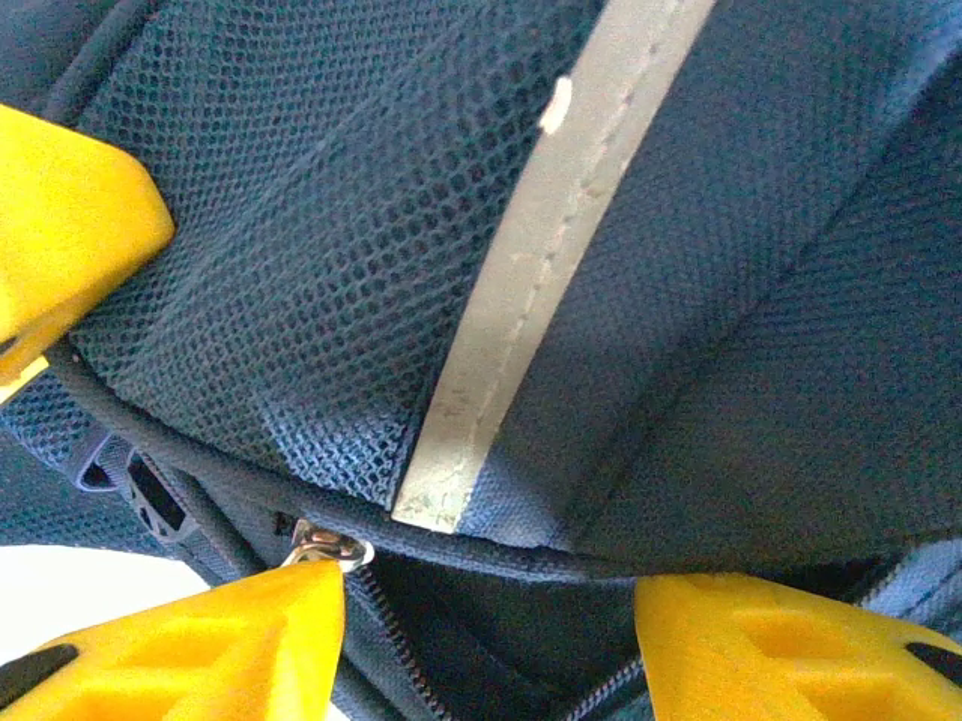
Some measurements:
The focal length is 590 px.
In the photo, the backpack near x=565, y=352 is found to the right of the gripper.
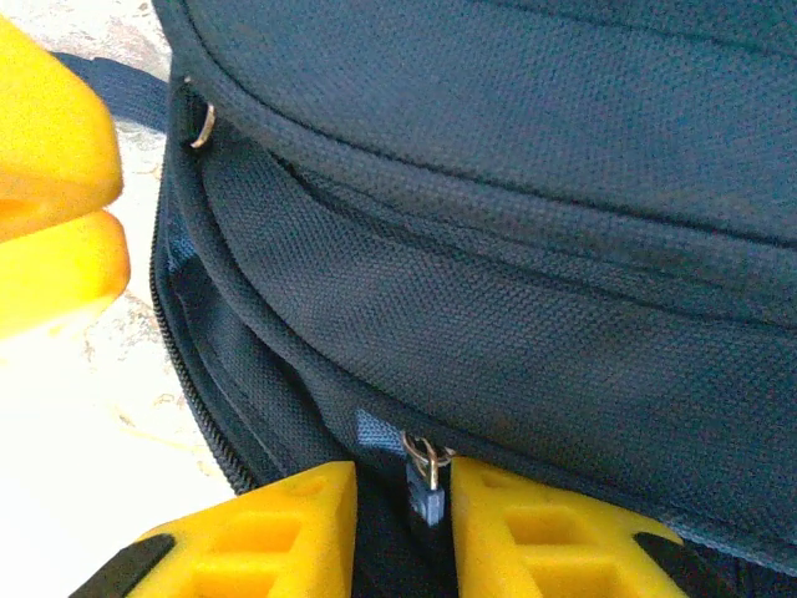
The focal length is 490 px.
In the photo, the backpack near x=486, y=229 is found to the right of the gripper.
